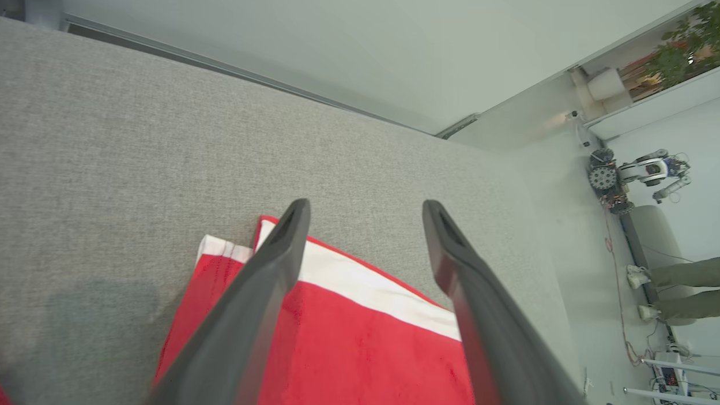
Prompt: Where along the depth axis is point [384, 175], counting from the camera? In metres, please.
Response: Somewhere near 0.293 m.

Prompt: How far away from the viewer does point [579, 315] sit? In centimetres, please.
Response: That's 148.3 cm.

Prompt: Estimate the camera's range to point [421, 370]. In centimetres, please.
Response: Estimated at 21.3 cm.

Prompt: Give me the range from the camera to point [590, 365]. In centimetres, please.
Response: 141.3 cm or so.

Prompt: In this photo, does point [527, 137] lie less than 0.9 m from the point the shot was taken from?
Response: No

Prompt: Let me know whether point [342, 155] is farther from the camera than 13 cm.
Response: Yes

